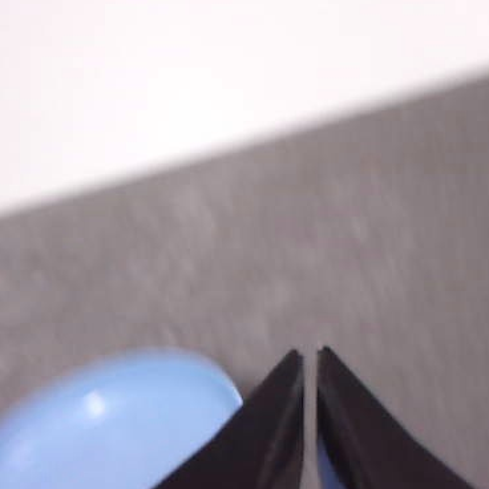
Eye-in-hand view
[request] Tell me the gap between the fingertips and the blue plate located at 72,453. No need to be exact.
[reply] 31 centimetres, roughly.
